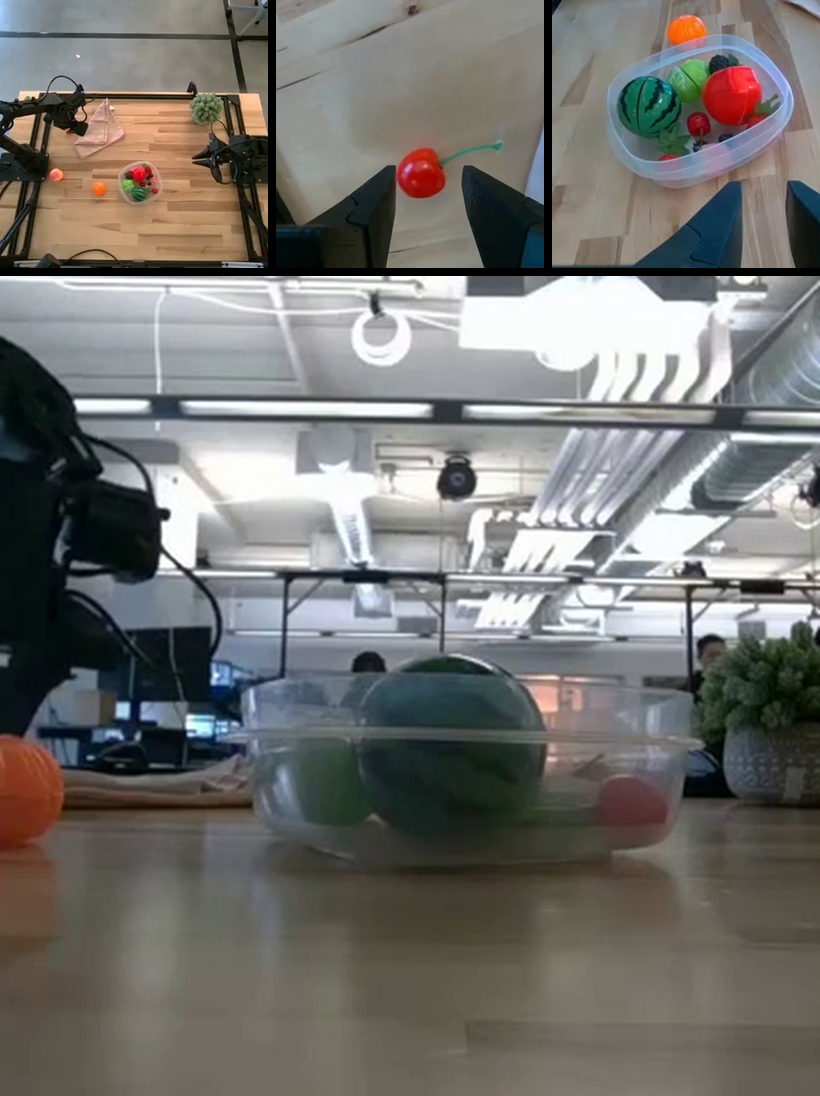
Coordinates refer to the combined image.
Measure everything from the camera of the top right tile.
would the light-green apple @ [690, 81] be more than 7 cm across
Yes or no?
No.

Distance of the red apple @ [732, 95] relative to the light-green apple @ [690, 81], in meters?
The distance is about 0.049 m.

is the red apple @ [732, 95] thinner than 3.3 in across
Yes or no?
Yes.

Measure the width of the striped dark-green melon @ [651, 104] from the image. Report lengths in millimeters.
Just about 56 mm.

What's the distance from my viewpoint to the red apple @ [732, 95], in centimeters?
About 30.4 cm.

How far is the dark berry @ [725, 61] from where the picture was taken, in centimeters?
33.6 cm from the camera.

